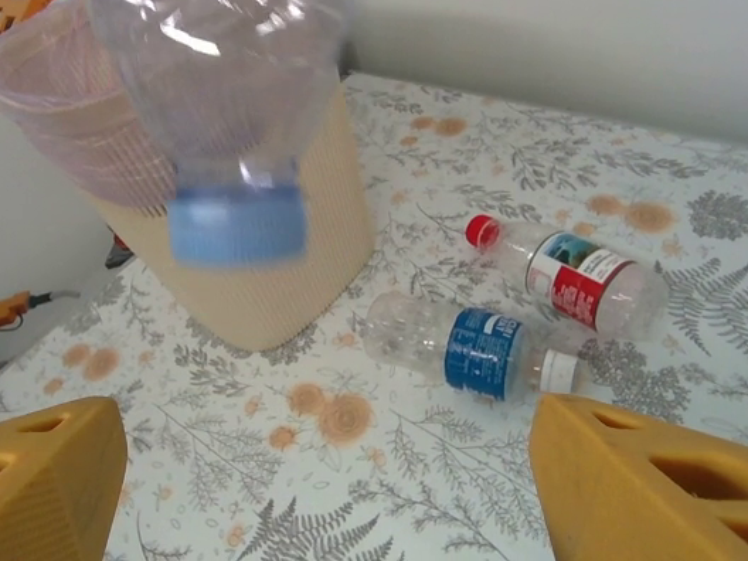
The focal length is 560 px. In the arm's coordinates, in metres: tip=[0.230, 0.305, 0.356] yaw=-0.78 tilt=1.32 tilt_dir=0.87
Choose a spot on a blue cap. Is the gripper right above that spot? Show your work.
Blue cap: at (235, 227)
Going straight down, the gripper lands: below the picture
Gap right in the picture ≈ -0.016 m
Gap up in the picture ≈ 0.040 m
Picture right, in the arm's axes = (cos(yaw), sin(yaw)) = (cos(-0.78), sin(-0.78)) = (0.711, -0.703)
Picture up, in the arm's axes = (-sin(yaw), cos(yaw)) = (0.703, 0.711)
Move = gap right * picture right + gap up * picture up = -0.016 * (0.711, -0.703) + 0.040 * (0.703, 0.711) = (0.017, 0.040) m
Target = tip + move = (0.230, 0.305) + (0.017, 0.040) = (0.247, 0.345) m
Length of the move = sqrt(0.017^2 + 0.040^2) = 0.043 m
Lined up (within 0.02 m)? 0.043 >= 0.02, so no
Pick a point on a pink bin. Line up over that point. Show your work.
Pink bin: at (47, 116)
Going straight down, the gripper lands: below the picture
Gap right in the picture ≈ -0.190 m
Gap up in the picture ≈ 0.251 m
Picture right, in the arm's axes = (cos(yaw), sin(yaw)) = (cos(-0.78), sin(-0.78)) = (0.711, -0.703)
Picture up, in the arm's axes = (-sin(yaw), cos(yaw)) = (0.703, 0.711)
Move = gap right * picture right + gap up * picture up = -0.190 * (0.711, -0.703) + 0.251 * (0.703, 0.711) = (0.041, 0.312) m
Target = tip + move = (0.230, 0.305) + (0.041, 0.312) = (0.271, 0.617) m
Length of the move = sqrt(0.041^2 + 0.312^2) = 0.315 m
Already lined up (within 0.02 m)? 0.315 >= 0.02, so no
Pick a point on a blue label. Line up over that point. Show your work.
Blue label: at (478, 354)
Going straight down, the gripper lands: below the picture
Gap right in the picture ≈ 0.034 m
Gap up in the picture ≈ 0.196 m
Picture right, in the arm's axes = (cos(yaw), sin(yaw)) = (cos(-0.78), sin(-0.78)) = (0.711, -0.703)
Picture up, in the arm's axes = (-sin(yaw), cos(yaw)) = (0.703, 0.711)
Move = gap right * picture right + gap up * picture up = 0.034 * (0.711, -0.703) + 0.196 * (0.703, 0.711) = (0.162, 0.115) m
Target = tip + move = (0.230, 0.305) + (0.162, 0.115) = (0.392, 0.420) m
Length of the move = sqrt(0.162^2 + 0.115^2) = 0.199 m
Already lined up (within 0.02 m)? 0.199 >= 0.02, so no
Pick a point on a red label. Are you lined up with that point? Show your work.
Red label: at (571, 278)
Going straight down, the gripper lands: below the picture
Gap right in the picture ≈ 0.117 m
Gap up in the picture ≈ 0.247 m
Picture right, in the arm's axes = (cos(yaw), sin(yaw)) = (cos(-0.78), sin(-0.78)) = (0.711, -0.703)
Picture up, in the arm's axes = (-sin(yaw), cos(yaw)) = (0.703, 0.711)
Move = gap right * picture right + gap up * picture up = 0.117 * (0.711, -0.703) + 0.247 * (0.703, 0.711) = (0.257, 0.093) m
Target = tip + move = (0.230, 0.305) + (0.257, 0.093) = (0.487, 0.398) m
Length of the move = sqrt(0.257^2 + 0.093^2) = 0.273 m
Lined up (within 0.02 m)? 0.273 >= 0.02, so no
